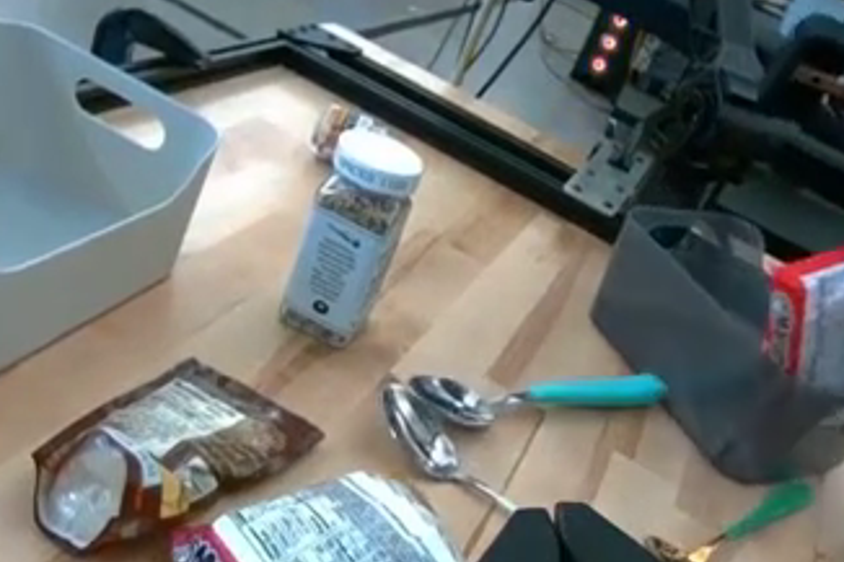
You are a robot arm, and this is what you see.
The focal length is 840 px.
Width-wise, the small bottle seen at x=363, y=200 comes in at 44 millimeters.
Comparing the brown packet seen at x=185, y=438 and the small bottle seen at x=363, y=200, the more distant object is the small bottle.
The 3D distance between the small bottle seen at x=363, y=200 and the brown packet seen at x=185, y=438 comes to 145 millimeters.
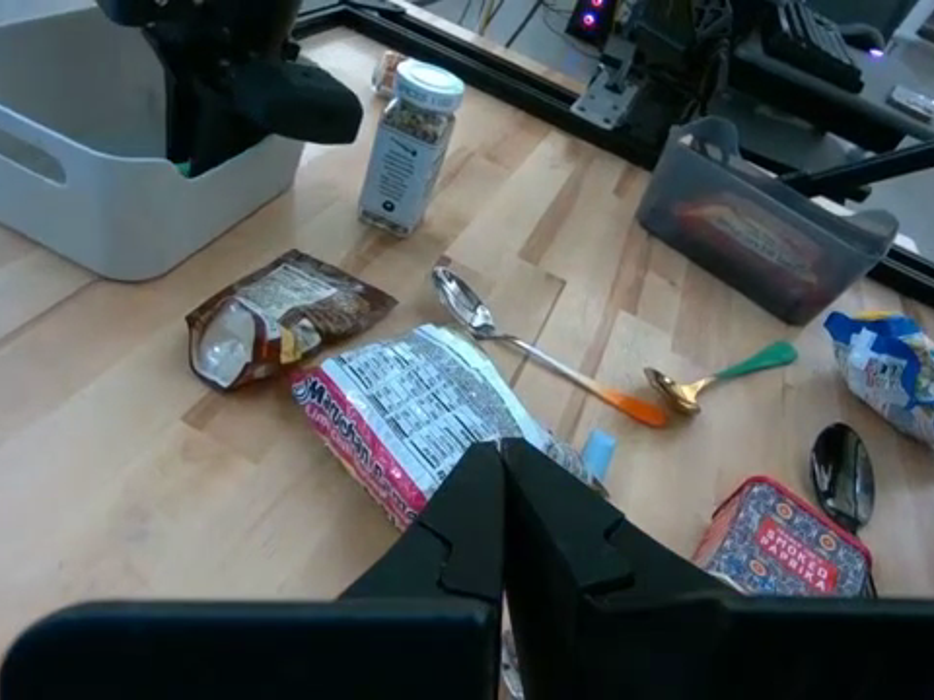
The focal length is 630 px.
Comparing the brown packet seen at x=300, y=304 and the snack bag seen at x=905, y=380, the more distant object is the snack bag.
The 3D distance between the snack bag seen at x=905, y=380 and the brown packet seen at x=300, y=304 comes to 391 millimeters.
